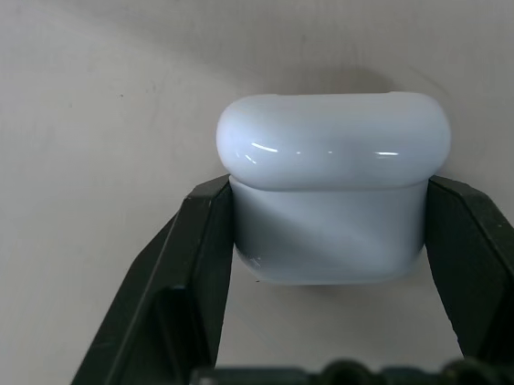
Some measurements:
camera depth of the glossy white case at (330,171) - 3.1in
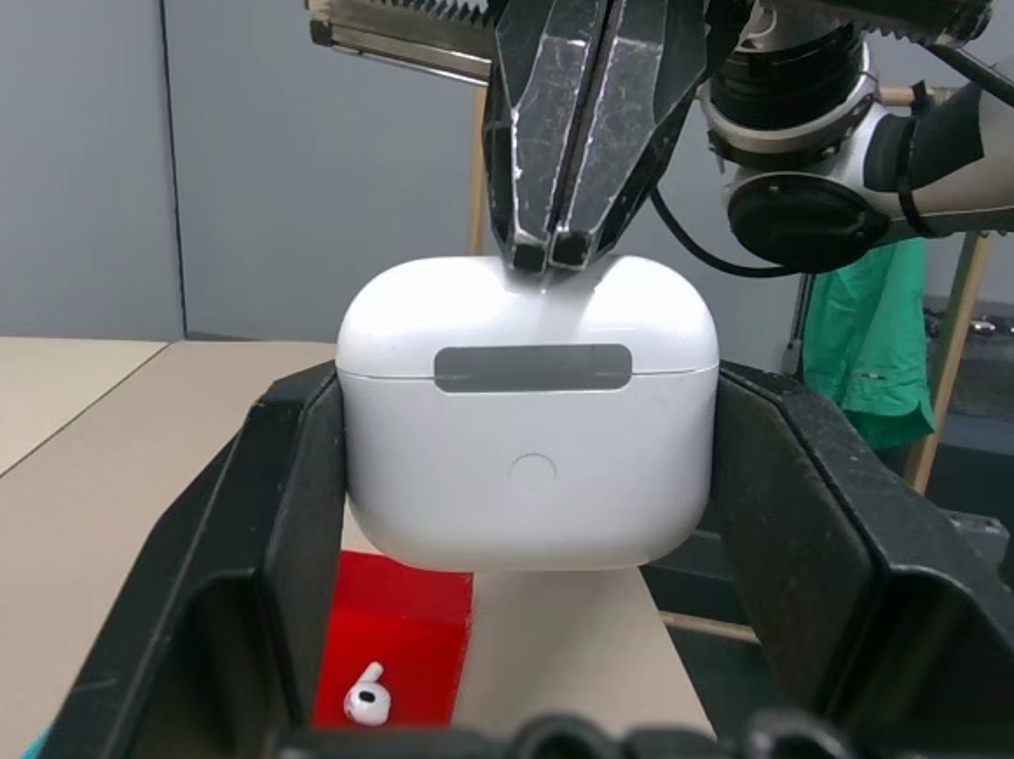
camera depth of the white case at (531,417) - 3.5in
